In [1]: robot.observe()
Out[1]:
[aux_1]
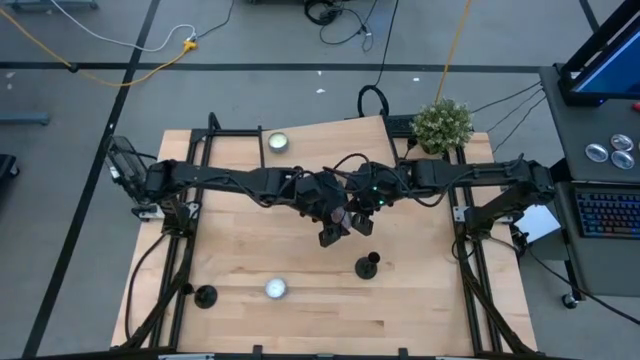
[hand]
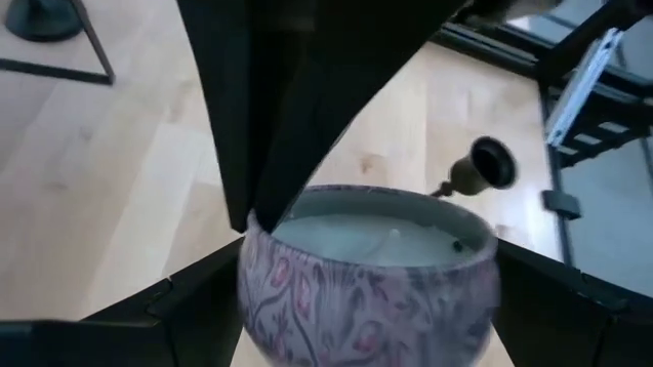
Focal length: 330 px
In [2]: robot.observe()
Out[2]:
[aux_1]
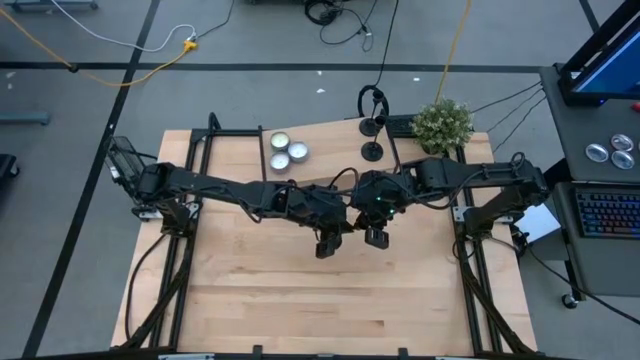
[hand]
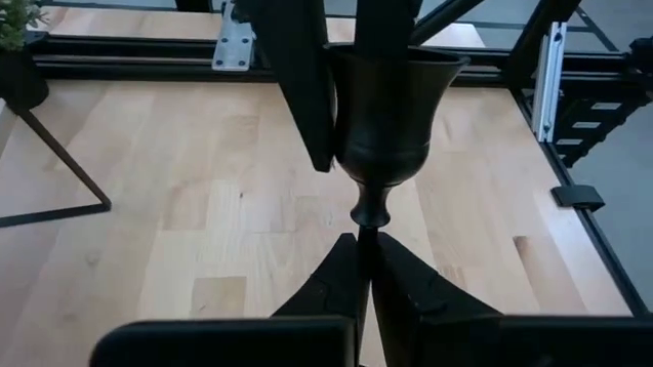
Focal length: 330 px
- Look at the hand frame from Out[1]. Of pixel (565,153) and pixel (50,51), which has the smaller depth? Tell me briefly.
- Going with pixel (50,51).
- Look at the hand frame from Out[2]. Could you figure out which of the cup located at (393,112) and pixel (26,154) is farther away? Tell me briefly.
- Pixel (26,154).
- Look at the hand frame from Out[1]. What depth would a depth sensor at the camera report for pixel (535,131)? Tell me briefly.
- Approximately 45.9 centimetres.
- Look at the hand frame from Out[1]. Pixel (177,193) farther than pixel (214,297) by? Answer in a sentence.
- Pixel (177,193) sits 22.0 centimetres further back.
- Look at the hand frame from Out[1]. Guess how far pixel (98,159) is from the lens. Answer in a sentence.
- I'd estimate 28.8 centimetres.
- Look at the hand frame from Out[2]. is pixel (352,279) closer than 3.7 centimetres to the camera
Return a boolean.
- False
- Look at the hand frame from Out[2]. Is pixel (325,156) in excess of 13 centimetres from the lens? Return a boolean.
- False
